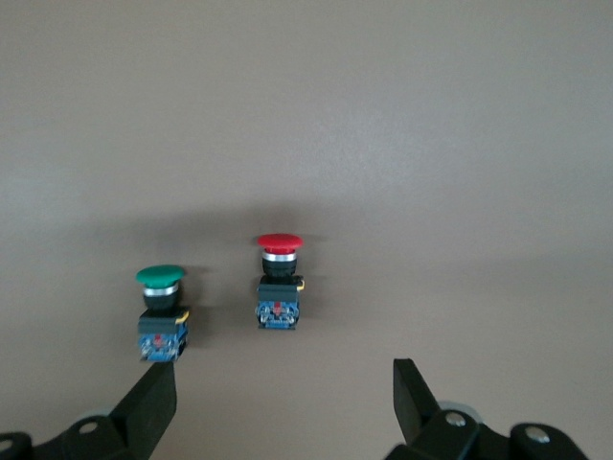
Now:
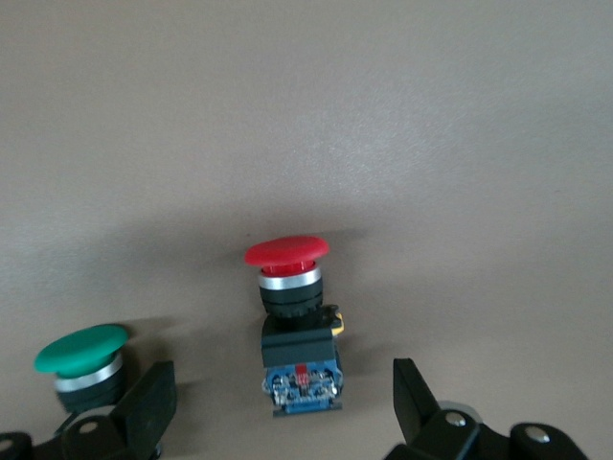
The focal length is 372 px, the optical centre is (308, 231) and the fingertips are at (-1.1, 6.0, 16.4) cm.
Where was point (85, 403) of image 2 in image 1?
[158, 304]
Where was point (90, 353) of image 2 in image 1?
[164, 278]
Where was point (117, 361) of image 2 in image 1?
[176, 286]
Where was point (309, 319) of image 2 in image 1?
[286, 279]
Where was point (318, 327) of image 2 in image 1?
[290, 284]
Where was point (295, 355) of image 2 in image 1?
[275, 297]
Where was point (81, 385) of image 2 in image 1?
[157, 294]
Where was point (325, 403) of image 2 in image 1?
[287, 325]
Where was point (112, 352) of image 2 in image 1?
[174, 280]
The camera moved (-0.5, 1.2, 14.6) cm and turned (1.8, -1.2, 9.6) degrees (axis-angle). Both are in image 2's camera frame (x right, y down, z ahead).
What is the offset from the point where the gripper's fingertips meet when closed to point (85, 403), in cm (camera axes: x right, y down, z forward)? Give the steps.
Same point in image 1: (158, 304)
Lens distortion: small
With the camera's turn undone = (158, 304) rotated by (-1.8, 1.2, -9.6) degrees = (181, 339)
Shift in x = 181 − 85 = 96 px
Pixels from centre = 181 − 308 = -127 px
Depth = (focal length × move right − pixels from centre × move ahead) ÷ shift = (372 × (-0.5) − (-127) × 14.6) ÷ 96 = (-186 − (-1854.2)) ÷ 96 = 1668.2 ÷ 96 = 17.4 cm
Right of the camera ≈ -10.6 cm
Down from the camera ≈ 8.1 cm
From the fingertips = (right, down, depth) − fingertips = (-10.6, 8.1, 17.4) − (-1.1, 6.0, 16.4) = (-9.5, 2.1, 1.0) cm
Between the fingers? no
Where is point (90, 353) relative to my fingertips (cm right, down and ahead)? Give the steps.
Same point in image 1: (164, 278)
Lens distortion: small
With the camera's turn undone = (164, 278) rotated by (-1.8, 1.2, -9.6) degrees = (183, 312)
Shift in x = 183 − 90 = 93 px
Pixels from centre = 183 − 308 = -125 px
Depth = (focal length × move right − pixels from centre × move ahead) ÷ shift = (372 × (-0.5) − (-125) × 14.6) ÷ 93 = (-186 − (-1825)) ÷ 93 = 1639 ÷ 93 = 17.6 cm
Right of the camera ≈ -10.5 cm
Down from the camera ≈ 5.8 cm
From the fingertips = (right, down, depth) − fingertips = (-10.5, 5.8, 17.6) − (-1.1, 6.0, 16.4) = (-9.4, -0.2, 1.2) cm
Between the fingers? no
